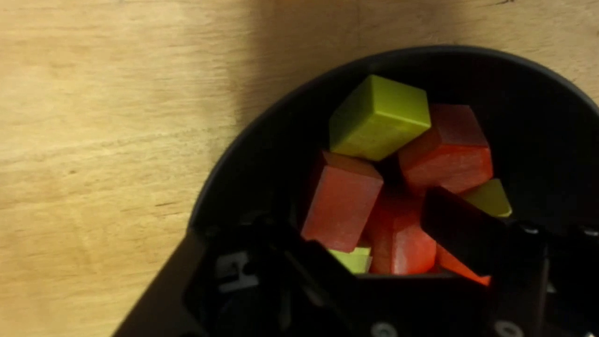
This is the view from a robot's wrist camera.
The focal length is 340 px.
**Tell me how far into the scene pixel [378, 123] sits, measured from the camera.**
0.130 meters.

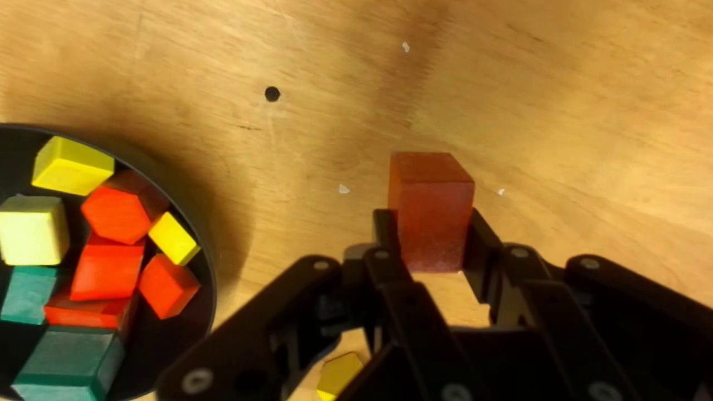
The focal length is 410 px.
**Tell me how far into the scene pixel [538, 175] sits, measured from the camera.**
0.284 meters.

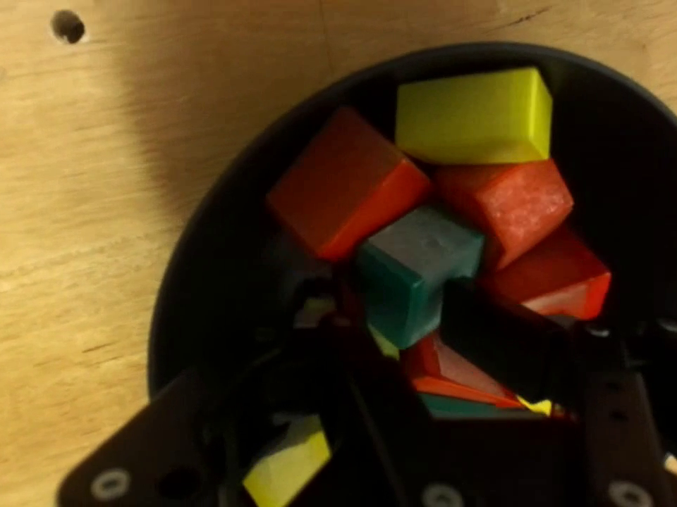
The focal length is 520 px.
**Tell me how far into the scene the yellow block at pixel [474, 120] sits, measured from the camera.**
0.135 meters.

